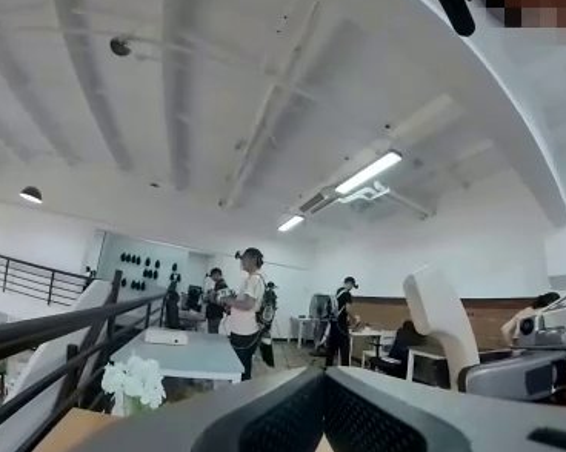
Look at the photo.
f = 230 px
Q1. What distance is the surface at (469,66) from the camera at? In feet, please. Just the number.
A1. 2.2

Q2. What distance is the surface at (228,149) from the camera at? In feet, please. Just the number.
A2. 13.2

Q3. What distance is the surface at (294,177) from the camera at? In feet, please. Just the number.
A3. 14.3

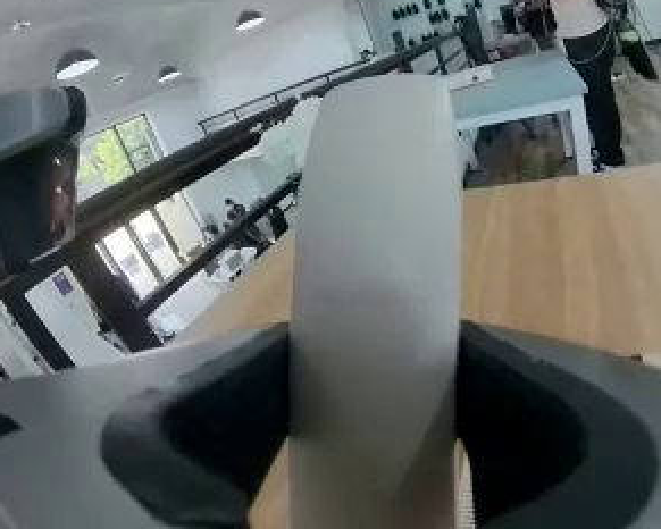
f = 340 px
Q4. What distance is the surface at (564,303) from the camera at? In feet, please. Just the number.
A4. 1.1

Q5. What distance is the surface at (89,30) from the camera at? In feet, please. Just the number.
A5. 14.3

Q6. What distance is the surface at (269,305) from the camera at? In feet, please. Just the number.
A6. 1.9

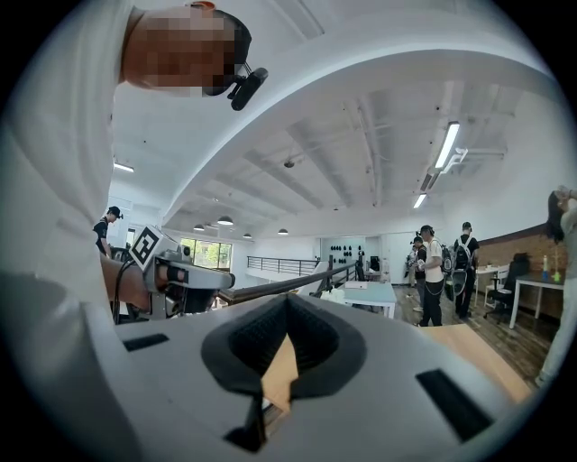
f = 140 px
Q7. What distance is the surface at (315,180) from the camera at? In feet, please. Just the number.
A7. 14.8

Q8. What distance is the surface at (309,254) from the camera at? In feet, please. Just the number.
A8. 21.6

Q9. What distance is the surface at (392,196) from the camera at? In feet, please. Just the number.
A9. 14.3

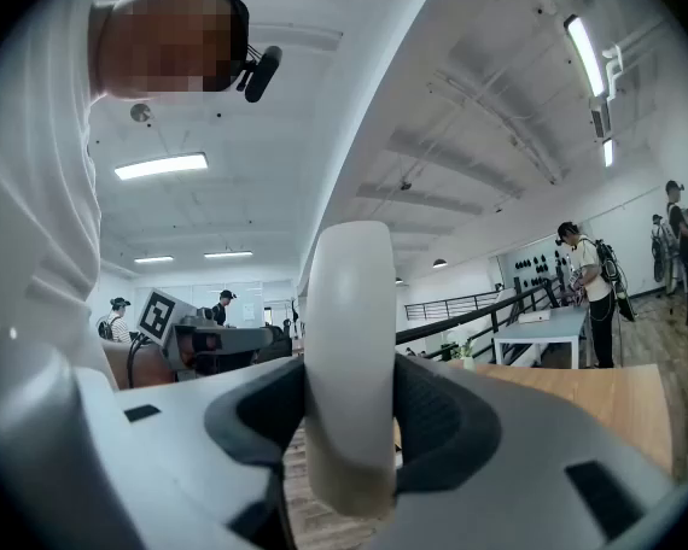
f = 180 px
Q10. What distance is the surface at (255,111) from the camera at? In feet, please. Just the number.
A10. 5.6

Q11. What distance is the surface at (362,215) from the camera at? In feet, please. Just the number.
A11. 15.8

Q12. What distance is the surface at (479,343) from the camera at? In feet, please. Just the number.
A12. 11.4

